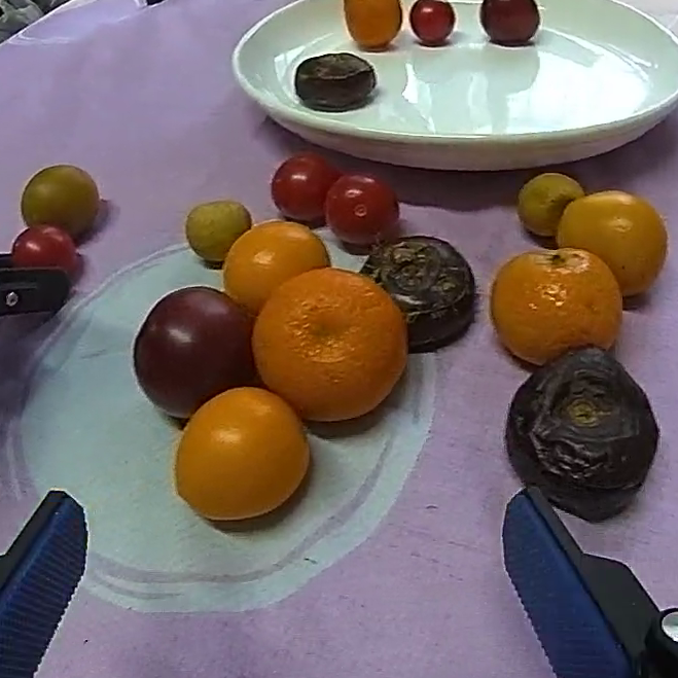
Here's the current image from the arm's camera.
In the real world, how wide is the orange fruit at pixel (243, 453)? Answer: Around 4 cm across.
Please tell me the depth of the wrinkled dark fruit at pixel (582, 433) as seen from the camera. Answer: Estimated at 15 cm.
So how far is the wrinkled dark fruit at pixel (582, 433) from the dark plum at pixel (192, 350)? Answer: I get 11 cm.
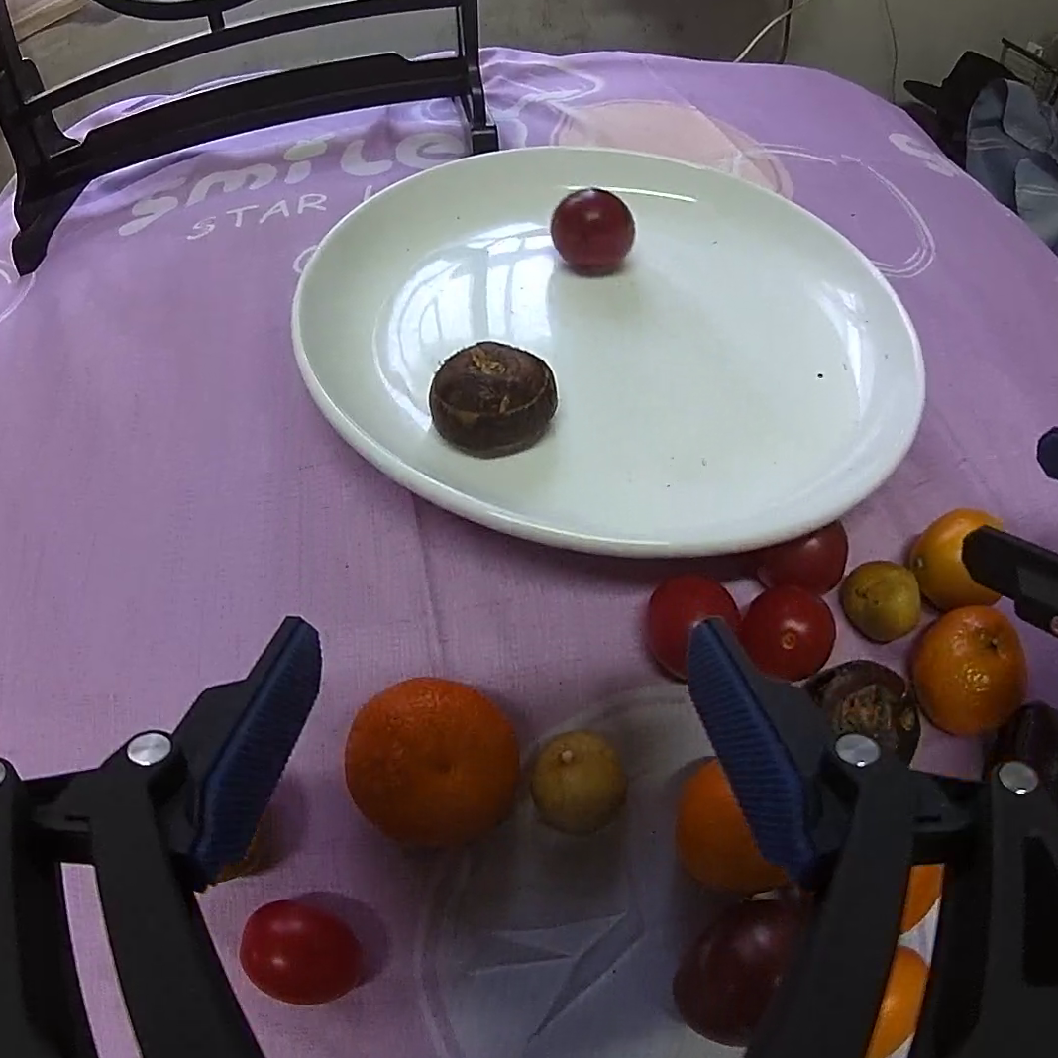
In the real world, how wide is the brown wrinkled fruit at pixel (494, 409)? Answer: Around 4 cm across.
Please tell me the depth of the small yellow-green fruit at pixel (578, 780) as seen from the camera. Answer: Estimated at 13 cm.
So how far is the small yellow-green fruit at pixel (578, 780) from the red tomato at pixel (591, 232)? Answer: I get 22 cm.
